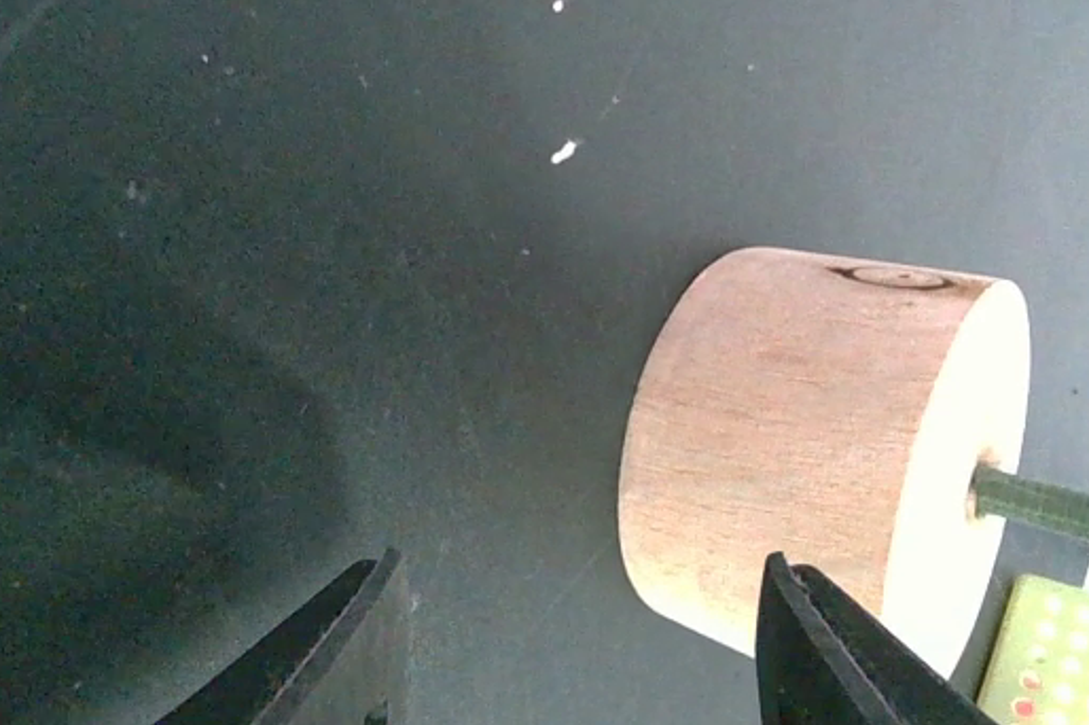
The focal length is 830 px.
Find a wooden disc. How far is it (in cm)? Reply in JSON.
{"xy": [825, 397], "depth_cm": 13.1}
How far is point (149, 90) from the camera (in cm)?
7.9
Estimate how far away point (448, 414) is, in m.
0.115
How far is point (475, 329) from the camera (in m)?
0.117
